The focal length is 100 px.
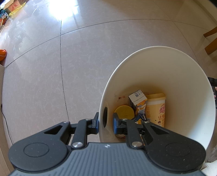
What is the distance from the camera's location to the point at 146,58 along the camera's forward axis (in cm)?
15.5

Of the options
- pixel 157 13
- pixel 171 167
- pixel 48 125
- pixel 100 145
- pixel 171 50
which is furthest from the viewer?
pixel 157 13

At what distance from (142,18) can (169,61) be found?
1.613 ft

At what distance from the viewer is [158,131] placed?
3.16 inches

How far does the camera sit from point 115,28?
1.438 ft

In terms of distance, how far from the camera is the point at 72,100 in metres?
0.375

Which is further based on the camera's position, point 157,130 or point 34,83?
point 34,83

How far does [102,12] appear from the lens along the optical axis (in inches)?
18.65

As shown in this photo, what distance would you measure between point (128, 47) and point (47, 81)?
0.398 metres

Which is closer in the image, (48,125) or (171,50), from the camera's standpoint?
(171,50)

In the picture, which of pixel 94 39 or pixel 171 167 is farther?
pixel 94 39

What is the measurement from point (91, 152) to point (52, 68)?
462 mm

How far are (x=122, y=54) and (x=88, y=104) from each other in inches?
9.65

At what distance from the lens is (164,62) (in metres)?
0.165

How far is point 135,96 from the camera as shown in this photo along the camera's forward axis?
0.880 ft

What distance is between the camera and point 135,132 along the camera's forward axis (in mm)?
78

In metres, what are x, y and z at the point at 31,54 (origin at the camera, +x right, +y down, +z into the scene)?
(-0.461, -0.222, 0.430)

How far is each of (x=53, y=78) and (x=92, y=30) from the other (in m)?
0.303

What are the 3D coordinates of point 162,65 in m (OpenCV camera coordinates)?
(0.101, -0.052, 0.174)

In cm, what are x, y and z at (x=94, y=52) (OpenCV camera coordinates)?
(-7.0, -17.0, 41.0)

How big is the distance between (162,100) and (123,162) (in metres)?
0.261

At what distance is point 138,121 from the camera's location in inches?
10.69

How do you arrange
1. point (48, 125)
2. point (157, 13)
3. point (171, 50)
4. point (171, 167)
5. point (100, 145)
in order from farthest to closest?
point (157, 13), point (48, 125), point (171, 50), point (100, 145), point (171, 167)
